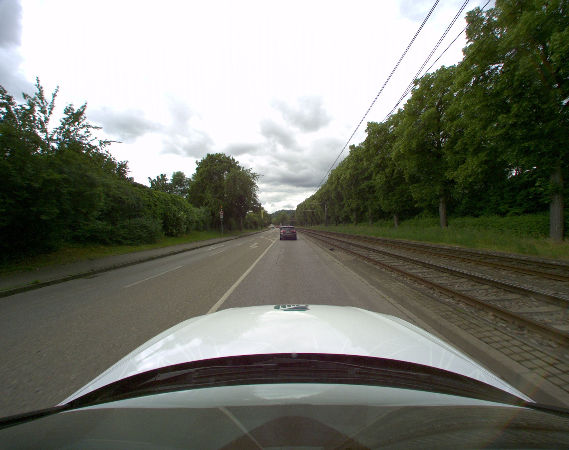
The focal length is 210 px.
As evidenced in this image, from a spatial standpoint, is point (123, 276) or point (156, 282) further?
point (123, 276)

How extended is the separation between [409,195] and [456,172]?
910 cm

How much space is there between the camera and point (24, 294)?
18.5 ft

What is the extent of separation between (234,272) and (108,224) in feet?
41.1

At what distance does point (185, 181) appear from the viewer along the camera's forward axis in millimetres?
46930

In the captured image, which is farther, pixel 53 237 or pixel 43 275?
pixel 53 237

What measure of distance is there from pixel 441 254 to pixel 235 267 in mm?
9271

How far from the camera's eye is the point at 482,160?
14085mm

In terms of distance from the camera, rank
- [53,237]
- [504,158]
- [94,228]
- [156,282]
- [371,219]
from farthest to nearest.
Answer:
[371,219], [94,228], [504,158], [53,237], [156,282]

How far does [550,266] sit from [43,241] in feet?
68.8

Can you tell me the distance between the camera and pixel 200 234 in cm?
2808

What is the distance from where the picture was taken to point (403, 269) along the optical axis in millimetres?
7695

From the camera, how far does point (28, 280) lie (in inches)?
260

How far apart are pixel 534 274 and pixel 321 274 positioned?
601 centimetres

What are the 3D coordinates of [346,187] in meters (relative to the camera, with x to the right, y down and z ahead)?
(9.83, -6.05, 35.92)

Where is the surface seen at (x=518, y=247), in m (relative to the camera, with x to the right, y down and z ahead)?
(9.68, 0.96, 8.96)

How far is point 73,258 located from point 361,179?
3248 centimetres

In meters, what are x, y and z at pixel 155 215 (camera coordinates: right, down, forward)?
(-11.68, -0.70, 18.63)

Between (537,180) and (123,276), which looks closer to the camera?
(123,276)

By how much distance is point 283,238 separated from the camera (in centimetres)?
2233

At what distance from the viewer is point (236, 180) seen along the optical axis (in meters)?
33.5

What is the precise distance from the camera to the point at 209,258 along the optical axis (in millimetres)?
10564

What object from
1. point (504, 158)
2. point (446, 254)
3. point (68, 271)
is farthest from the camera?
point (504, 158)
